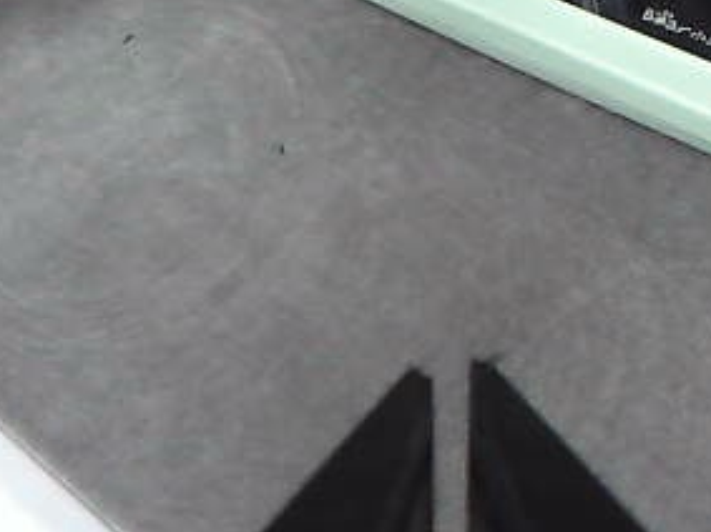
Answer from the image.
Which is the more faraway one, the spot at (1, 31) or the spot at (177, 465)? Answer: Looks like the spot at (1, 31).
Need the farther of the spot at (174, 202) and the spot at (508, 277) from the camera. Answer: The spot at (174, 202), I'd say.
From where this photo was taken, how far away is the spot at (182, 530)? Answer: 393 millimetres or so.
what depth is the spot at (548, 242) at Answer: Around 395 millimetres.
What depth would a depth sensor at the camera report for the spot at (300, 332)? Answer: Roughly 413 millimetres.
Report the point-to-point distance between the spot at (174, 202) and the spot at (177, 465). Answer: Around 108 millimetres, point to point.
